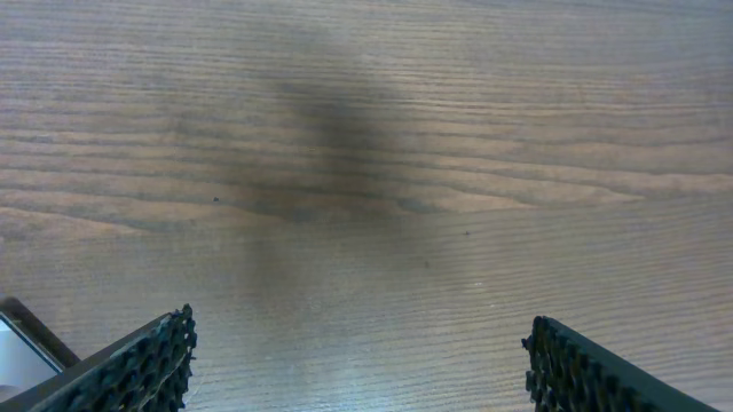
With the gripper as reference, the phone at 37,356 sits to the left.
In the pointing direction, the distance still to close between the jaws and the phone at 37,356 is 2.7 inches.
